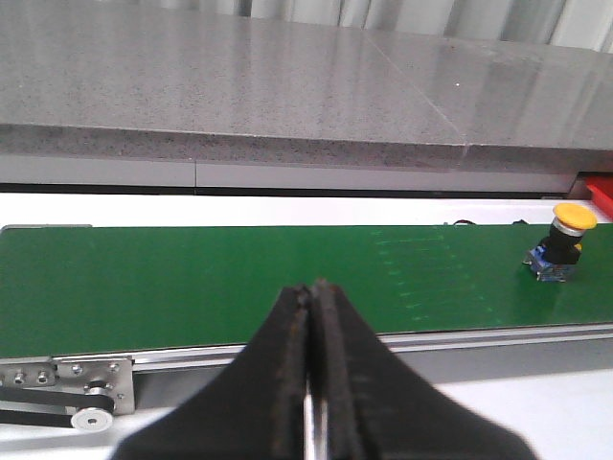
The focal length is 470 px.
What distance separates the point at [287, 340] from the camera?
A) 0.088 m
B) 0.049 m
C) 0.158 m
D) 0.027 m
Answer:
A
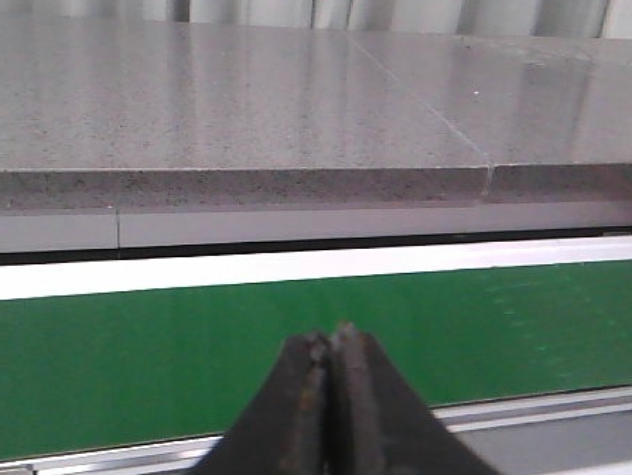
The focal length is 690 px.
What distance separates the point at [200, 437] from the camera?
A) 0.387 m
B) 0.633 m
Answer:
A
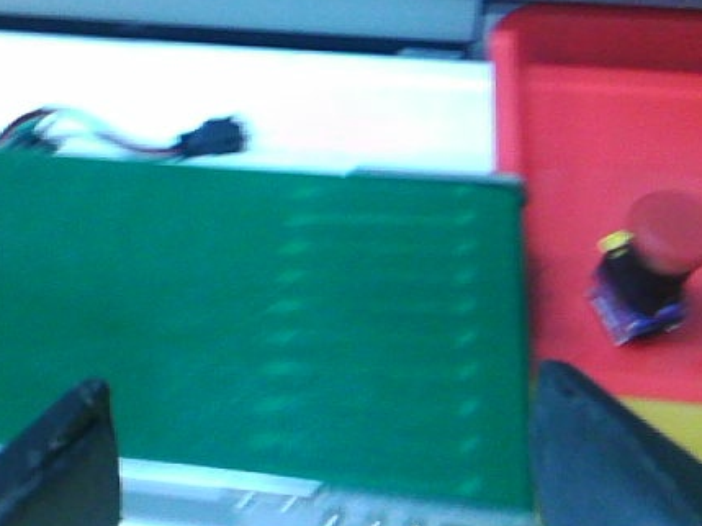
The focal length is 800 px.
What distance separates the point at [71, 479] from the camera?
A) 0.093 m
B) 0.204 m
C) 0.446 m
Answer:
A
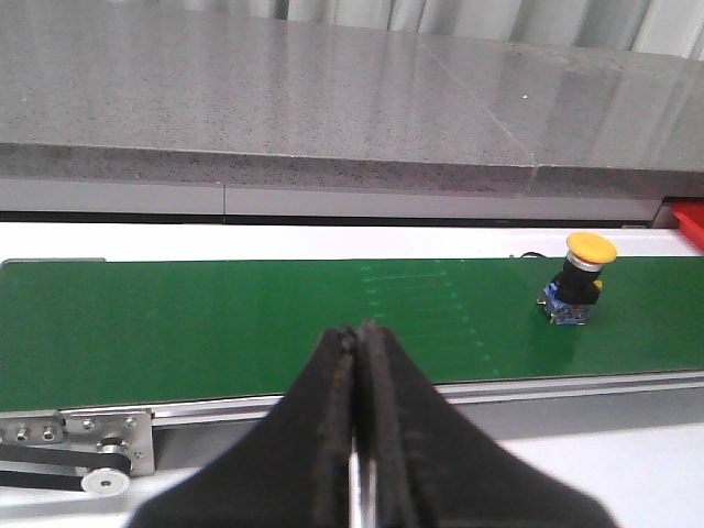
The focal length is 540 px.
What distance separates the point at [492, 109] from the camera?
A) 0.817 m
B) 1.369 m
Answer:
A
